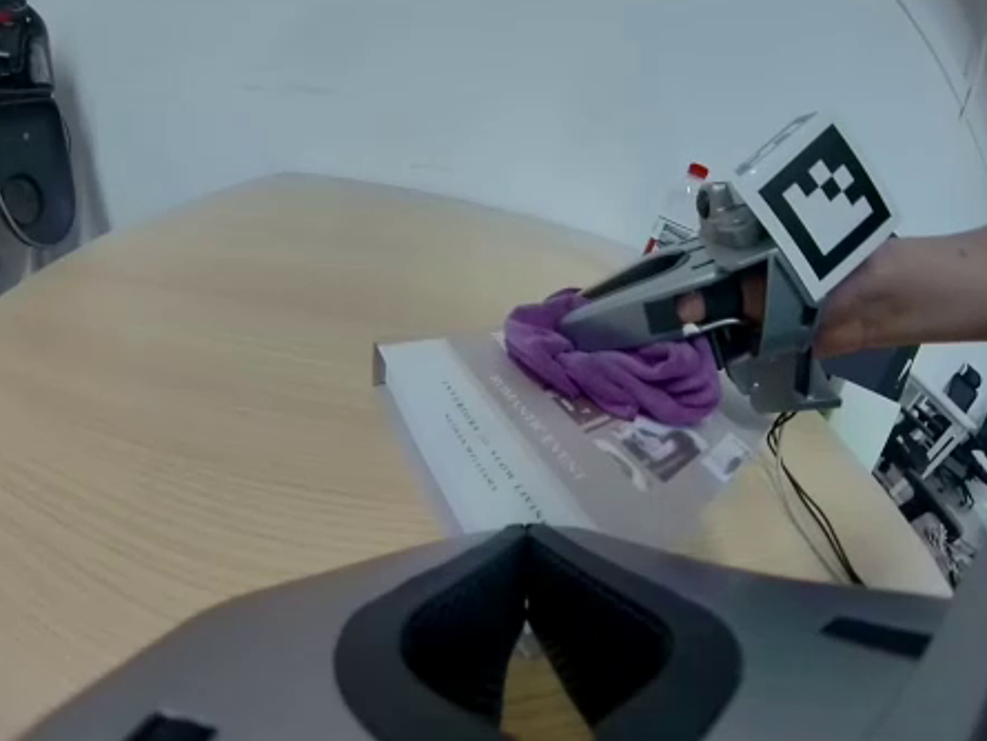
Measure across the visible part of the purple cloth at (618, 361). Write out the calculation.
Actual size ≈ 14.1 cm
Opposite edges: (507, 319), (716, 399)
Apparent size = √((716 − 507)² + (399 − 319)²) = 224 px
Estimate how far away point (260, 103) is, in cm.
63.5
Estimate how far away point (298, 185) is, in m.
0.63
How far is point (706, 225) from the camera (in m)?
0.19
